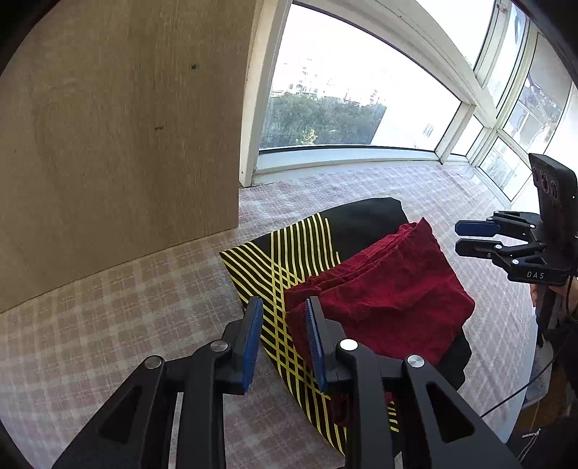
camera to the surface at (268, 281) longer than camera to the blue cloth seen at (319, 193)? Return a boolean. The camera can't see the blue cloth from here.
How far away from the viewer does the surface at (348, 304) sit? Relative to the camera, the surface at (348, 304) sits at a depth of 6.8 inches.
Find a tall wooden board. Give the pixel, then the depth in inches. (108, 144), 5.5 inches
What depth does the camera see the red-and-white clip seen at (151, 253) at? I can't answer that: there isn't a red-and-white clip in the photo.
Checking: how far is the pink checked tablecloth seen at (108, 325) from the surface at (269, 288)? A string stretched from the pink checked tablecloth seen at (108, 325) to the surface at (269, 288) would measure 7.8 inches.
Order the folded dark red garment seen at (390, 296) and the surface at (288, 270) by distance to the camera: which is closest? Of the surface at (288, 270) and the folded dark red garment seen at (390, 296), the one nearer the lens is the folded dark red garment seen at (390, 296).
How far is the surface at (188, 329) located from the surface at (340, 84)? The surface at (188, 329) and the surface at (340, 84) are 18.7 inches apart.
